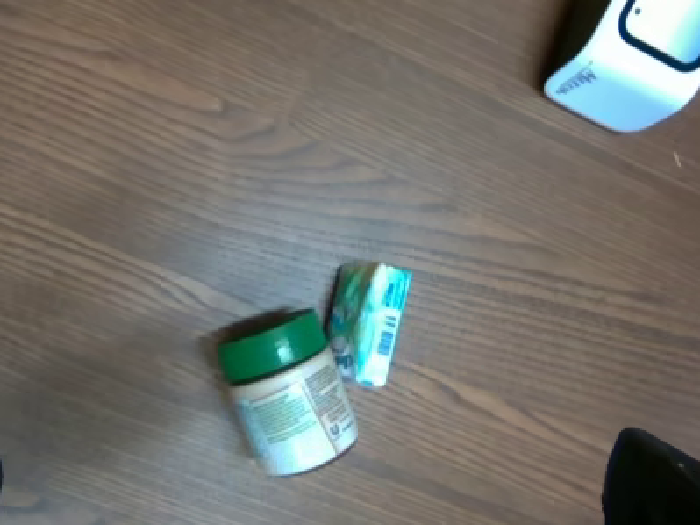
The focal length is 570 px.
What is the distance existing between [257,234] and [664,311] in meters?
0.333

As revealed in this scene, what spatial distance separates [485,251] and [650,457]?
35.7cm

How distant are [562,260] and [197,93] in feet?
0.988

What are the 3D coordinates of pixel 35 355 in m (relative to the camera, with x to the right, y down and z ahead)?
(-0.199, 0.059, 0.338)

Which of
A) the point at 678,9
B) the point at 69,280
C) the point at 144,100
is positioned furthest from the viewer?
the point at 678,9

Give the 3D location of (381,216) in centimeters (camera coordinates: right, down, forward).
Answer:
(2.1, -3.3, 41.8)

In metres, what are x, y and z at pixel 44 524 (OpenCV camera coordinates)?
(-0.190, 0.164, 0.333)

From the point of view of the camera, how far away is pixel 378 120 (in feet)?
1.389

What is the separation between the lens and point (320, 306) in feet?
1.308

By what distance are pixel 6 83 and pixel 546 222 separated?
0.400 m

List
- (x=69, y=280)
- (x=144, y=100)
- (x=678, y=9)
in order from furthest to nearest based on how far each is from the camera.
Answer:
(x=678, y=9) → (x=144, y=100) → (x=69, y=280)

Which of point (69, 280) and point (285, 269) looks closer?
point (69, 280)

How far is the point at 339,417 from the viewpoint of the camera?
0.333 meters

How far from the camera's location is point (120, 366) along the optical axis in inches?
13.93

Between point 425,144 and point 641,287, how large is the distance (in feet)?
0.690

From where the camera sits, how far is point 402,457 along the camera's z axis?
41.0 cm

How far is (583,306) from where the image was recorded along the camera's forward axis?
0.465 meters

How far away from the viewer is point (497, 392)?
436 millimetres

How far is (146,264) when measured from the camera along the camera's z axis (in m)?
0.364

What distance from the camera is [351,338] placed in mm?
359

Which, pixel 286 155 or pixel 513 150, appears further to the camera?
pixel 513 150

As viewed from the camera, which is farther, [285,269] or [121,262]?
[285,269]

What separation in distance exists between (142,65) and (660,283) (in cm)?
43.1
